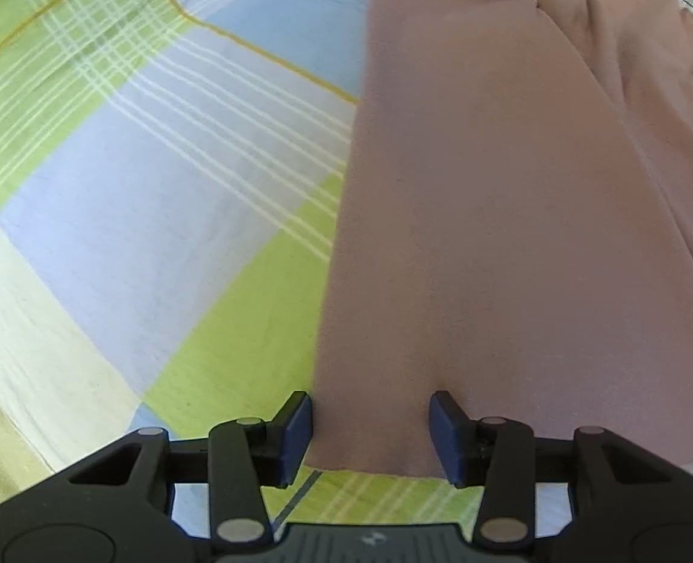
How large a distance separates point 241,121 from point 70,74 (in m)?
0.14

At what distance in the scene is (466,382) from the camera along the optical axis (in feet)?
0.50

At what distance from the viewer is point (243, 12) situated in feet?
0.84

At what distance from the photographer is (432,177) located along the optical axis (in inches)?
7.17

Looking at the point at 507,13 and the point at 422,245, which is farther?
the point at 507,13

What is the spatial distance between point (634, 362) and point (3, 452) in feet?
0.99

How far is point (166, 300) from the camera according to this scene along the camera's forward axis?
19.3 centimetres

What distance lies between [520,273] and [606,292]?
3.9 centimetres

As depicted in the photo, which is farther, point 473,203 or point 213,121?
point 213,121

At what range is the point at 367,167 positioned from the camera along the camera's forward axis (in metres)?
0.18

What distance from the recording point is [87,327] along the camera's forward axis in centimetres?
18.9

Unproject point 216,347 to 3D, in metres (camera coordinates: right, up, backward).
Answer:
(-0.056, -0.028, -0.185)

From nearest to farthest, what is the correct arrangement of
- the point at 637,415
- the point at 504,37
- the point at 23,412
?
1. the point at 637,415
2. the point at 23,412
3. the point at 504,37

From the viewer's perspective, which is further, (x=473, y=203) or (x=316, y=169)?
(x=316, y=169)

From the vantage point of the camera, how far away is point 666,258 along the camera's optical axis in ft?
0.53

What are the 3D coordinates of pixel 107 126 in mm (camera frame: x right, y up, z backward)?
(-143, 93, -229)

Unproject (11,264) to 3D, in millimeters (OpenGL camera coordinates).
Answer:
(-190, 11, -201)

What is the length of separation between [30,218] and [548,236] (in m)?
0.27

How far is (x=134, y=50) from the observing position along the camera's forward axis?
247mm

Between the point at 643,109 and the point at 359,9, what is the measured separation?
0.613 feet

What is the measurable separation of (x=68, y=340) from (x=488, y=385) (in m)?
0.19

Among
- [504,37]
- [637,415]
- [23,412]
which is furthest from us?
[504,37]

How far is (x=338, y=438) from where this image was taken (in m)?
0.15
